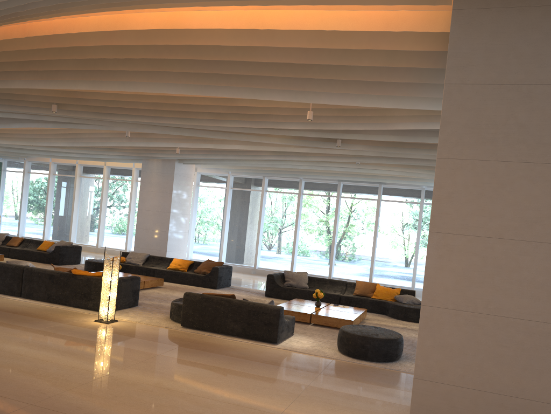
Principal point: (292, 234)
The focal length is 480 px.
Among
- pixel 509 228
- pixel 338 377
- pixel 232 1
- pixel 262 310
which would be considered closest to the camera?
pixel 509 228

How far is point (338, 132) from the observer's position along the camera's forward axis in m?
8.68

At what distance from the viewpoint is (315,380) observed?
18.8ft

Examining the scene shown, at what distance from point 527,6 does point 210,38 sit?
340 cm

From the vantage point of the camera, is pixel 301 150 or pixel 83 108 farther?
pixel 301 150

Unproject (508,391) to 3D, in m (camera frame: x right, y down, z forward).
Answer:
(1.74, 1.25, 3.83)

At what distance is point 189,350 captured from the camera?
645 cm

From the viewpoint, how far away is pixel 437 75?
223 inches

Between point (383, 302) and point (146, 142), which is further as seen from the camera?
point (146, 142)

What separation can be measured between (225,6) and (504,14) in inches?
109

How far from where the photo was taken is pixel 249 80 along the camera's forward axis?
6.33 meters

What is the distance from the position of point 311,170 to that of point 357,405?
36.8 feet

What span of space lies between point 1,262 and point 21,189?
1358cm

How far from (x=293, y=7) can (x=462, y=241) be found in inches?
114

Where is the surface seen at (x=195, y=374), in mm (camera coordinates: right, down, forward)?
(-1114, 1609, 5481)

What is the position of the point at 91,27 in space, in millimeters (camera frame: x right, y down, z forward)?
(-2440, -2521, 5812)

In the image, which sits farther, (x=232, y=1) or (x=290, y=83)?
(x=290, y=83)

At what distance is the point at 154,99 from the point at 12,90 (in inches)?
111

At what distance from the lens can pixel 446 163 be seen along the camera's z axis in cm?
401

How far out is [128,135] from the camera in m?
11.1

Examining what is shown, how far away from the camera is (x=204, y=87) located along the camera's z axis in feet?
21.9

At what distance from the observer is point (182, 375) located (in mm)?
5416

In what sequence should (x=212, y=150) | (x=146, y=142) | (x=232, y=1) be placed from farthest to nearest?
(x=212, y=150)
(x=146, y=142)
(x=232, y=1)
